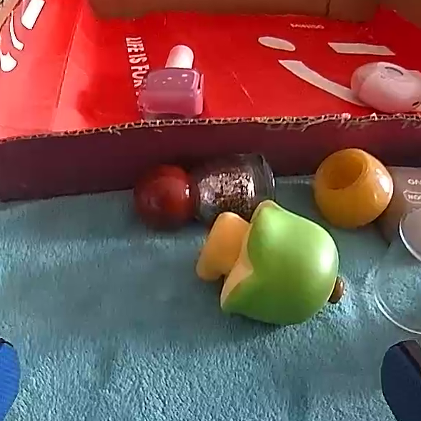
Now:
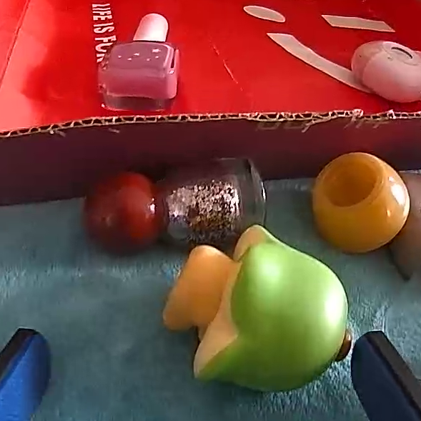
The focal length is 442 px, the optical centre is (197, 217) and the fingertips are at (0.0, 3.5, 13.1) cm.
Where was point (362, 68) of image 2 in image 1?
[359, 86]
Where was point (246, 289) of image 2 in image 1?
[258, 241]
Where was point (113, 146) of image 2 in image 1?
[154, 147]
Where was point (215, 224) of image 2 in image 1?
[235, 202]
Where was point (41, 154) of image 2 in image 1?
[99, 151]
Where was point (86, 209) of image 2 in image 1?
[135, 193]
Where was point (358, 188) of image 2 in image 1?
[348, 175]
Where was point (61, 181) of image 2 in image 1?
[112, 175]
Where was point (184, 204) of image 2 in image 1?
[211, 188]
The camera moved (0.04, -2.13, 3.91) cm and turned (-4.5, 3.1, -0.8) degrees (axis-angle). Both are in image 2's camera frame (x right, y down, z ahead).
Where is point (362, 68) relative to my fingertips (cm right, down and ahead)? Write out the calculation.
Same point in image 1: (359, 86)
Lens distortion: large, but it has little effect on this depth
With the camera's turn undone = (359, 86) rotated by (4.5, -3.1, 0.8) degrees = (338, 52)
Shift in x = 338 − 362 = -24 px
Pixels from centre = 338 − 197 = 141 px
Depth = (focal length × move right − pixels from centre × move ahead) / shift = (442 × 0.04 − 141 × 3.91) / (-24) = (17.68 − 551.31) / (-24) = -533.63 / (-24) = 22.2 cm
Right of the camera ≈ 9.1 cm
Down from the camera ≈ -8.2 cm
From the fingertips = (right, down, depth) − fingertips = (9.1, -8.2, 22.2) − (0.0, 3.5, 13.1) = (9.1, -11.7, 9.1) cm
If I closed now, would that point be between the fingertips? no
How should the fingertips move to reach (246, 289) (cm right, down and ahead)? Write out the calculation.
Same point in image 1: (258, 241)
Lens distortion: small
With the camera's turn undone = (258, 241) rotated by (4.5, -3.1, 0.8) degrees = (234, 207)
Shift in y = 207 − 289 = -82 px
Pixels from centre = 207 − 217 = -10 px
Depth = (focal length × move down − pixels from centre × move ahead) / shift = (442 × (-2.13) − (-10) × 3.91) / (-82) = (-941.46 − (-39.1)) / (-82) = -902.36 / (-82) = 11.0 cm
Right of the camera = (x − centre x) × depth / focal length = (246 − 197) × 11.0 / 442 = 1.2 cm
Down from the camera = (y − centre y) × depth / focal length = (289 − 217) × 11.0 / 442 = 1.8 cm
From the fingertips = (right, down, depth) − fingertips = (1.2, 1.8, 11.0) − (0.0, 3.5, 13.1) = (1.2, -1.7, -2.1) cm
If I closed now, would that point be between the fingertips? no
